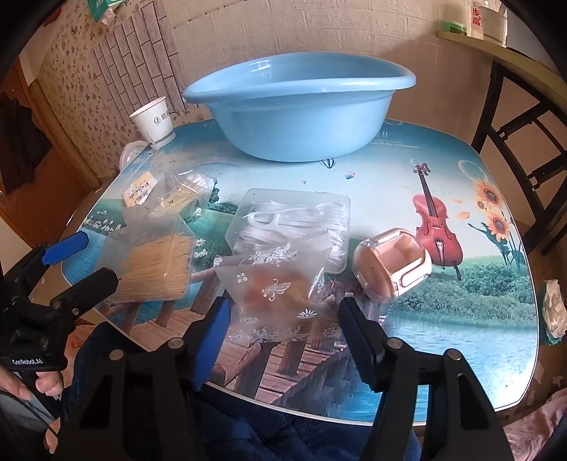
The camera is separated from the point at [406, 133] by 24.1 centimetres.
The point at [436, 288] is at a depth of 12.3 centimetres.
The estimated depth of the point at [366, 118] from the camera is 15.9 centimetres.
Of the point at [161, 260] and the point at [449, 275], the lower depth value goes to the point at [449, 275].
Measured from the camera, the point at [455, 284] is 12.1 centimetres away.
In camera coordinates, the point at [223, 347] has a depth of 12.3 centimetres.
